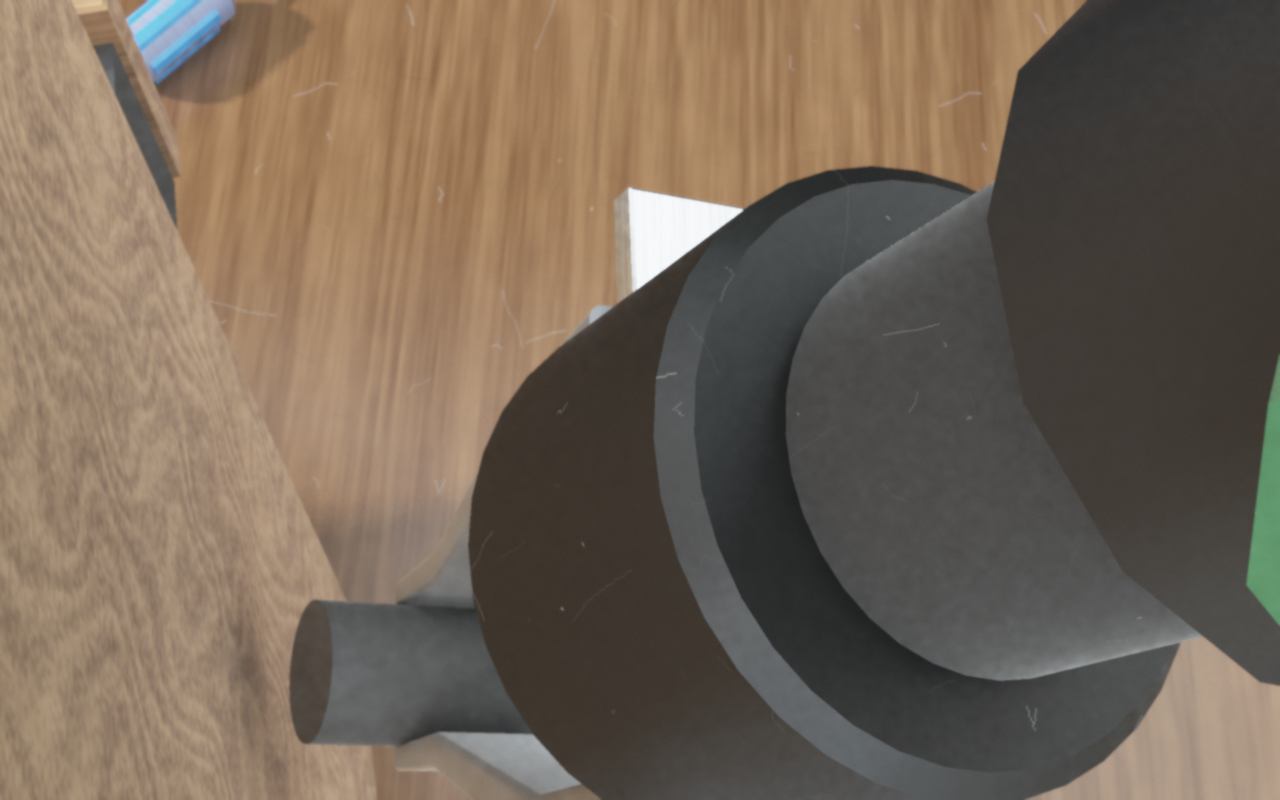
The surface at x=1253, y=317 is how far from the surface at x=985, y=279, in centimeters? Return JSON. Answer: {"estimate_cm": 4.2}
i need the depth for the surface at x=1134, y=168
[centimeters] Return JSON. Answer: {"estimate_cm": 13.3}
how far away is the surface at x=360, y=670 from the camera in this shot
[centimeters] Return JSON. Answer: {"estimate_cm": 31.7}
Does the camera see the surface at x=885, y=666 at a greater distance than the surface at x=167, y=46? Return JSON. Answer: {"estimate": false}
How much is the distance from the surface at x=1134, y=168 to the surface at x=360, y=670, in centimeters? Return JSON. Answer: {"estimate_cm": 21.4}
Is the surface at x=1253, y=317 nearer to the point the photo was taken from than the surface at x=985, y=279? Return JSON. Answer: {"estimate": true}
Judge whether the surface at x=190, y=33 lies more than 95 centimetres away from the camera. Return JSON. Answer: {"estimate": false}
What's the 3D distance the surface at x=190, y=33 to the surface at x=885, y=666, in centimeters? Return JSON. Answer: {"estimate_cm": 47.3}
